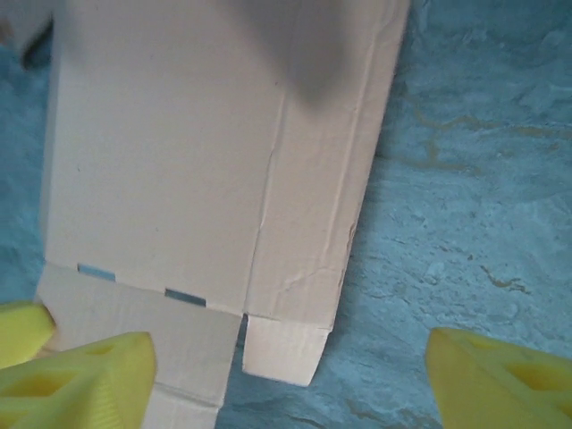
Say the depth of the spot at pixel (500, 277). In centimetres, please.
12.0cm.
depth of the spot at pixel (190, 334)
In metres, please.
0.155m.
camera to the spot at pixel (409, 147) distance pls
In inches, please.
5.3in.
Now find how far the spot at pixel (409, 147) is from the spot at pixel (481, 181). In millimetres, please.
29mm.
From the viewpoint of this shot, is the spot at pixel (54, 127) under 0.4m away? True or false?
True.
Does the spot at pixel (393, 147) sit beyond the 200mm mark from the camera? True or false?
False.
